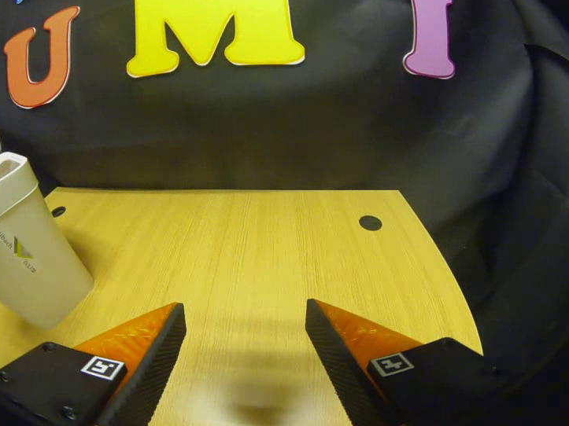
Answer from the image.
does the camera sit more than 40 centimetres from the spot at pixel x=297, y=379
Write 1 for yes and 0 for no.
0

Which of the spot at pixel x=402, y=34 and the spot at pixel x=421, y=91 is the camera farther from?
spot at pixel x=421, y=91

What's the distance to the spot at pixel x=448, y=291 from the camera position, in cm? Leave out the unit.
39.8

Find the depth of the wooden table near x=245, y=250. (Unit: cm) Leave out the unit.
46.7

Can you estimate how far the spot at pixel x=421, y=91 is from the wooden table near x=245, y=250, in cm? Leave out the unit.
52.9

